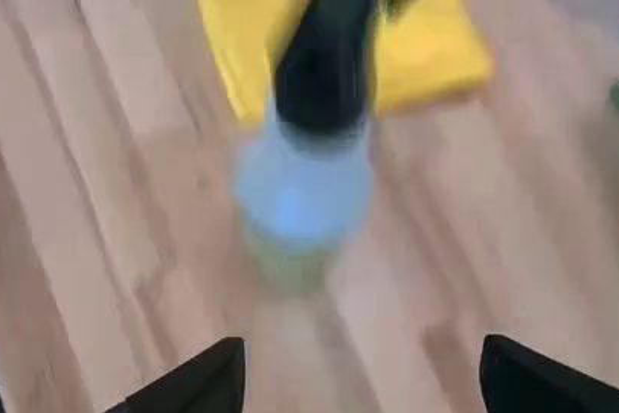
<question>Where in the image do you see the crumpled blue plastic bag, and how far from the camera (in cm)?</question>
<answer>no crumpled blue plastic bag in view</answer>
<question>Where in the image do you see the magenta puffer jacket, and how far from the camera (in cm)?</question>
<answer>magenta puffer jacket not found</answer>
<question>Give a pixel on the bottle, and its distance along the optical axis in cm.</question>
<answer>(301, 182), 22.9 cm</answer>
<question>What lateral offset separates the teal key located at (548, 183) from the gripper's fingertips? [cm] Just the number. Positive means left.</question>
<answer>not in view</answer>
